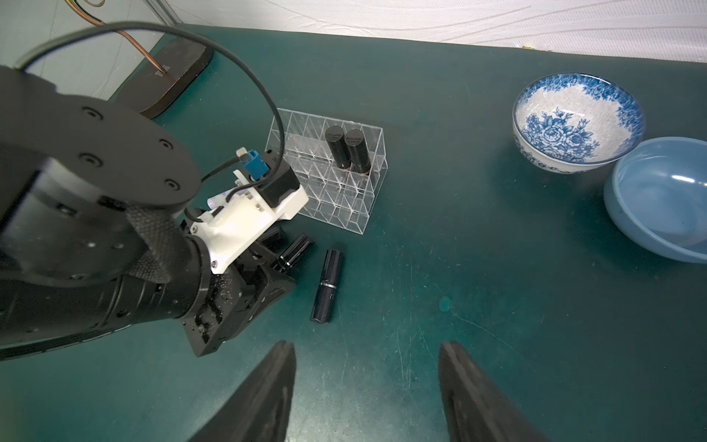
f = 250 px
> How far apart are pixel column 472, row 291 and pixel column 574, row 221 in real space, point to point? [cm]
roughly 14 cm
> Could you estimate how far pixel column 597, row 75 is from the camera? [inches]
I'd estimate 14 in.
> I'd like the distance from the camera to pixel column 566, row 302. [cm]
Roughly 25 cm from the viewpoint.
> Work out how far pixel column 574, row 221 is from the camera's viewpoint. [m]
0.28 m, roughly.
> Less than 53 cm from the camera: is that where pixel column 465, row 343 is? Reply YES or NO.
YES
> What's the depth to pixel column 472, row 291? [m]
About 0.27 m.
